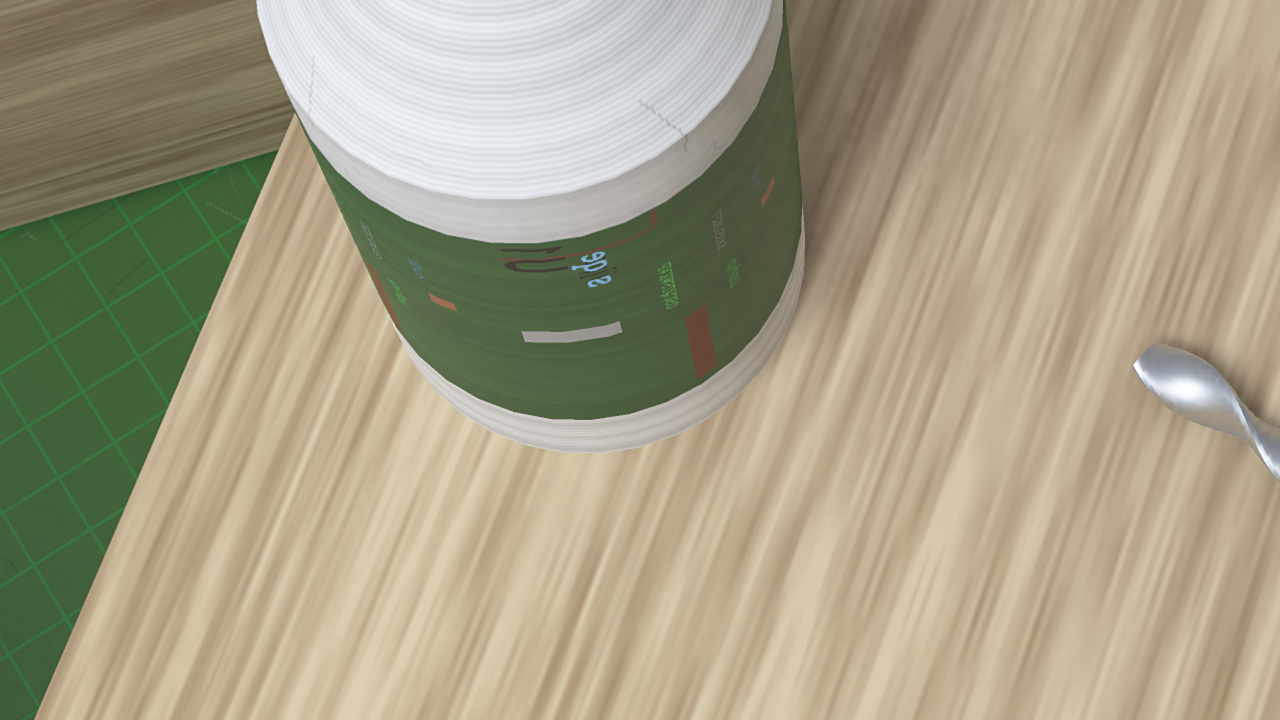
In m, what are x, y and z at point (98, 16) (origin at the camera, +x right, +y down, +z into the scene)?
(-0.116, -0.073, 0.663)

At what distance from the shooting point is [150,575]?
427 millimetres

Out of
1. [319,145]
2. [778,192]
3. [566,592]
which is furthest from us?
[566,592]

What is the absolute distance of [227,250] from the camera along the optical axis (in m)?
0.74

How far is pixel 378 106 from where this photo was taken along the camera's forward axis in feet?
1.11

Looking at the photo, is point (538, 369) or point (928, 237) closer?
point (538, 369)

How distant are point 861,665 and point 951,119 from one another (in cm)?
8.0

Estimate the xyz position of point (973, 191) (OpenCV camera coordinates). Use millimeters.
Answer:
(47, -24, 435)

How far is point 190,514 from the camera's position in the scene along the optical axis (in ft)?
1.41

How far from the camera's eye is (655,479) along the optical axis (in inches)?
16.74

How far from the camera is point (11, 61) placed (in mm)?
670

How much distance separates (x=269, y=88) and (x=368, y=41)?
387 millimetres

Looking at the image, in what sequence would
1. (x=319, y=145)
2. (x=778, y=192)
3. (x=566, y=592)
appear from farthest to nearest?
1. (x=566, y=592)
2. (x=778, y=192)
3. (x=319, y=145)

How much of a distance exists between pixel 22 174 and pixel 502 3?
1.367 feet

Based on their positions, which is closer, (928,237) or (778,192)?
(778,192)

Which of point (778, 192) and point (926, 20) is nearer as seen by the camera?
point (778, 192)

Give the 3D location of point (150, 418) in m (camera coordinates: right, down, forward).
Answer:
(-0.115, 0.014, 0.729)

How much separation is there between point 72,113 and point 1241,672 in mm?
370

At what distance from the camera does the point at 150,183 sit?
0.74 meters

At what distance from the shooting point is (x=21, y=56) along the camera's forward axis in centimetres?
67.0

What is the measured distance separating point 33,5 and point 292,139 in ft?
0.73

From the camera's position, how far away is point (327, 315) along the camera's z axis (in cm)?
43.7

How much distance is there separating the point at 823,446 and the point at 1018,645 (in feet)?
0.12
